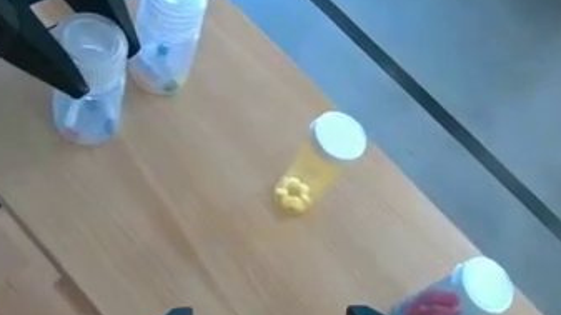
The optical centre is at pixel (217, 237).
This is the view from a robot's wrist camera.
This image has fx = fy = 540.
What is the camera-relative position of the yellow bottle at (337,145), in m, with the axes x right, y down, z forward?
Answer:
[0.051, -0.042, 0.252]
